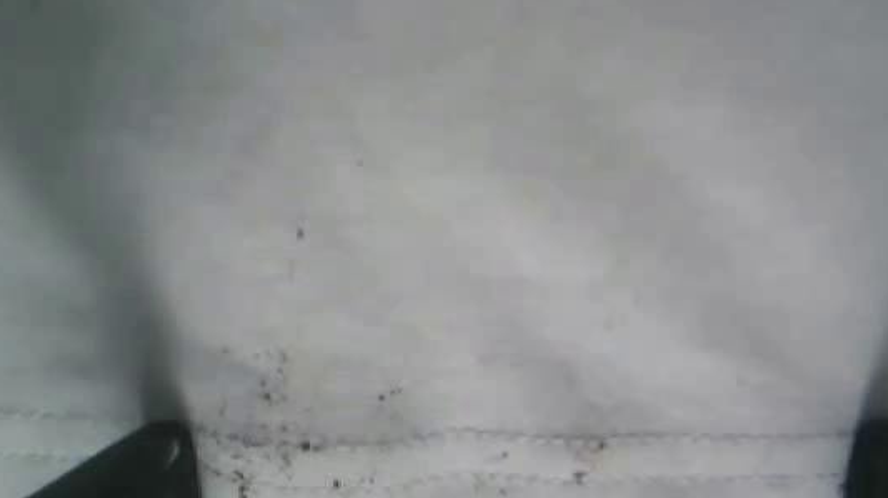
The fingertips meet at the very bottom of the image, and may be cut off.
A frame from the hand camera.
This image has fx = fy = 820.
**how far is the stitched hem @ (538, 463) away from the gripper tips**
About 0.4 cm.

